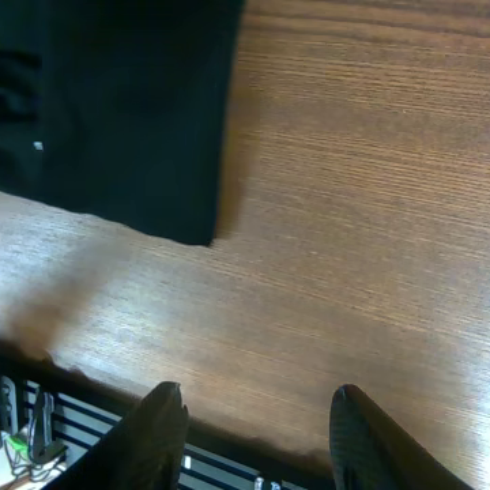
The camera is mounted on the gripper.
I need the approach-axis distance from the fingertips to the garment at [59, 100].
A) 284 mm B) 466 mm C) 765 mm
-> A
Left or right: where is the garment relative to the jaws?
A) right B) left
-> B
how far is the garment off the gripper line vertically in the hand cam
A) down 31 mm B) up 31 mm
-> B
